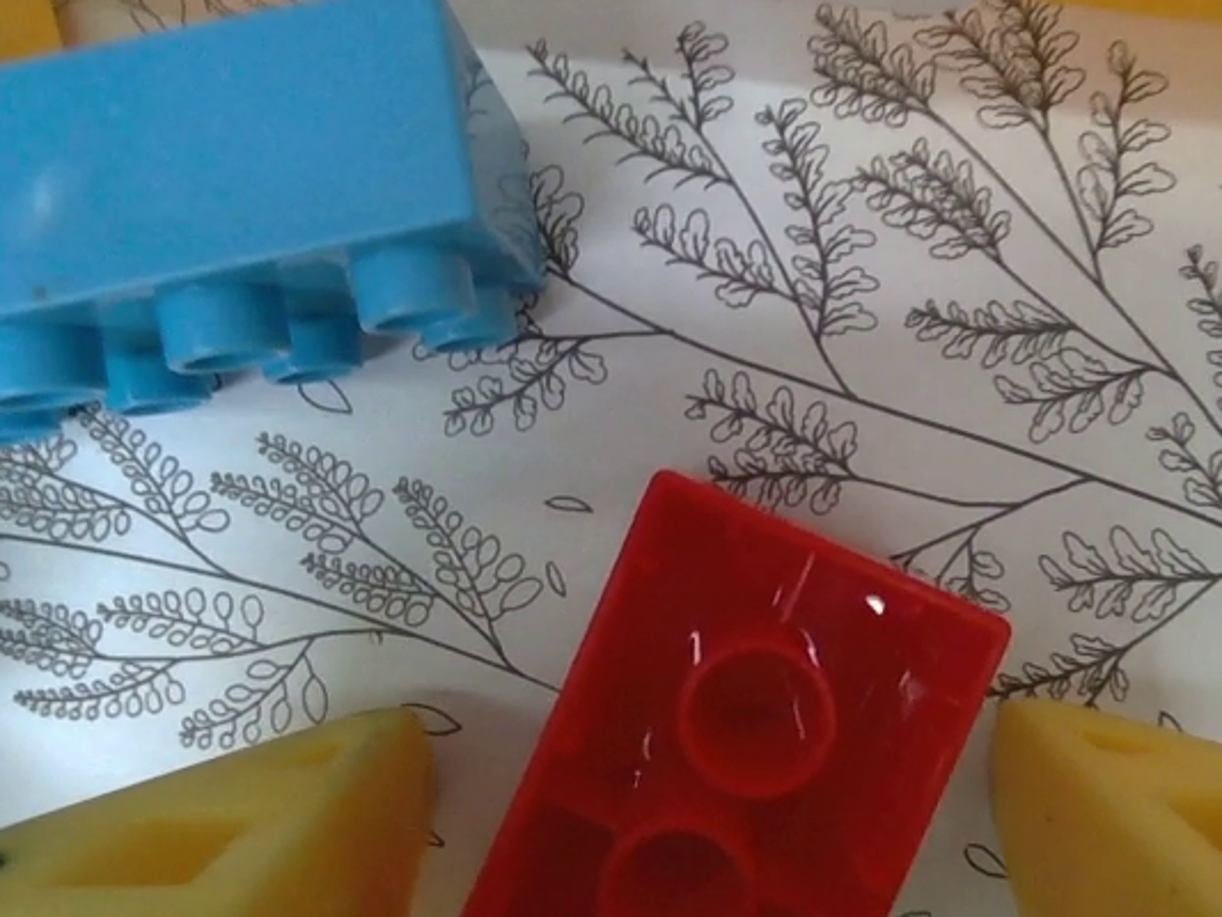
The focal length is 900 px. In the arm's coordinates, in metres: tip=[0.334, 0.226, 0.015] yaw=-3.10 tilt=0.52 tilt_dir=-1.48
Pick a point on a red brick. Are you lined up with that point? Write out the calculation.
Red brick: pixel (727, 741)
Going straight down, the gripper lands at: (710, 748)
Error right in the image: about 0.002 m
Error up in the image: about 0.005 m
Image right, in the arm's axes = (cos(yaw), sin(yaw)) = (cos(-3.10), sin(-3.10)) = (-0.999, -0.042)
Image up, in the arm's axes = (-sin(yaw), cos(yaw)) = (0.042, -0.999)
Move = error right * image right + error up * image up = 0.002 * (-0.999, -0.042) + 0.005 * (0.042, -0.999) = (-0.002, -0.005) m
New position = tip + move = (0.334, 0.226) + (-0.002, -0.005) = (0.332, 0.221) m
Length of the move = sqrt((-0.002)^2 + (-0.005)^2) = 0.005 m
Lined up (within 0.02 m)? 0.005 < 0.02, so yes
